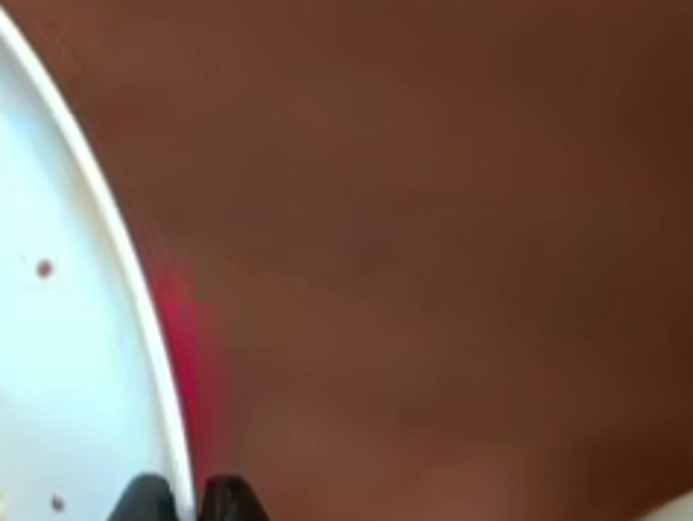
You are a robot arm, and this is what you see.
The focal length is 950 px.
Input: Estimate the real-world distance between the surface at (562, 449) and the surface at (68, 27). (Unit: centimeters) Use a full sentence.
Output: Going straight from the surface at (562, 449) to the surface at (68, 27) covers 25 centimetres.
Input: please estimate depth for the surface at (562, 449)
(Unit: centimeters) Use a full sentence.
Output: The z-distance from the camera to the surface at (562, 449) is 39 centimetres.
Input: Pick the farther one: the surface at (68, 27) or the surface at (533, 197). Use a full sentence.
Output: For the surface at (68, 27) versus the surface at (533, 197), the deeper object is the surface at (533, 197).
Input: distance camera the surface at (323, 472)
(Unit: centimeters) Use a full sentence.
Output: The camera sees the surface at (323, 472) at a depth of 34 centimetres.
